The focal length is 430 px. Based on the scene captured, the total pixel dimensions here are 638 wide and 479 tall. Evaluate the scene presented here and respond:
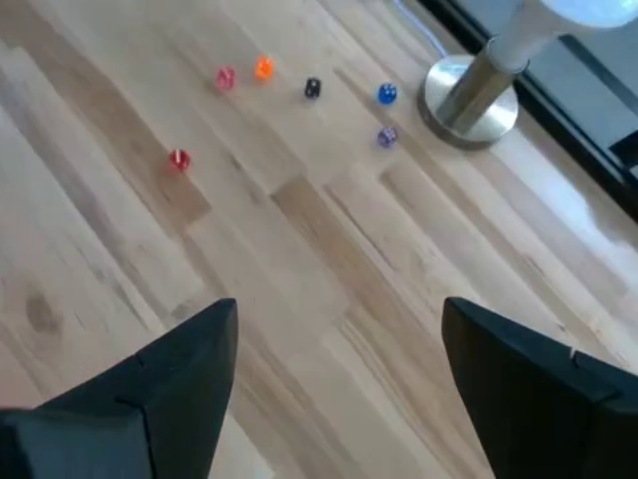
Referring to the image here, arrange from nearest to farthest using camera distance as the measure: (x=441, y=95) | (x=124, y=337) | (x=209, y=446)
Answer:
(x=209, y=446) < (x=124, y=337) < (x=441, y=95)

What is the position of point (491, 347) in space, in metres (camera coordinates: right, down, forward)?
(0.033, 0.021, 0.084)

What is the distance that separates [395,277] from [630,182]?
264 millimetres

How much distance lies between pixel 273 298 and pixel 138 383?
29.1 cm

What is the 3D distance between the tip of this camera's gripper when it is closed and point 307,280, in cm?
25.5

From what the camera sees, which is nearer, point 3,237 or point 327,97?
point 3,237

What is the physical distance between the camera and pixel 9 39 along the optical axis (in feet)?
1.252

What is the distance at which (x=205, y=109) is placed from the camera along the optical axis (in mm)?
394

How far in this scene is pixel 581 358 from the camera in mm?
72

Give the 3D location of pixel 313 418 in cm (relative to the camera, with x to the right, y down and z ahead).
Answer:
(-0.5, 13.7, 33.1)

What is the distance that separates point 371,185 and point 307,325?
5.55 inches

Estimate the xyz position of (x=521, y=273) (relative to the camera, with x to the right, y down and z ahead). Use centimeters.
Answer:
(18.5, 3.1, 39.9)

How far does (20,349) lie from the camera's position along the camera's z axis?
1.015 ft

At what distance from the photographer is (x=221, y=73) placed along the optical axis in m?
0.402

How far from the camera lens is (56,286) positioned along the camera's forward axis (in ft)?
1.072

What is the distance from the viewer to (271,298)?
0.353 m

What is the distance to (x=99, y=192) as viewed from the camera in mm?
354

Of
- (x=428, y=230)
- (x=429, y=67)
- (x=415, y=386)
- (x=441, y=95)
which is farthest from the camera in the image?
(x=429, y=67)

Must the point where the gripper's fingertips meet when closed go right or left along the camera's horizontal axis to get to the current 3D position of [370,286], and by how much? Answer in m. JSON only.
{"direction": "right", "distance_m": 0.036}

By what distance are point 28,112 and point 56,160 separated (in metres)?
0.054

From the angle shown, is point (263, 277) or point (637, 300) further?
point (637, 300)

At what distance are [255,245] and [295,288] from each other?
0.161 ft

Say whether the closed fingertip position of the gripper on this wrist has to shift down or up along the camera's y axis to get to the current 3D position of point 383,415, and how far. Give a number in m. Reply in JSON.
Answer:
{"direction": "down", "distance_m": 0.120}

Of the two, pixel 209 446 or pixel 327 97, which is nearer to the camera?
pixel 209 446

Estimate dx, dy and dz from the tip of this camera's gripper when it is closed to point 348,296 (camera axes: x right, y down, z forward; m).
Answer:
(0.017, 0.029, 0.256)

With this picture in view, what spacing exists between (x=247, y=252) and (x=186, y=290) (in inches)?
2.30

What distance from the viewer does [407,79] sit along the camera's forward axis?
44.3cm
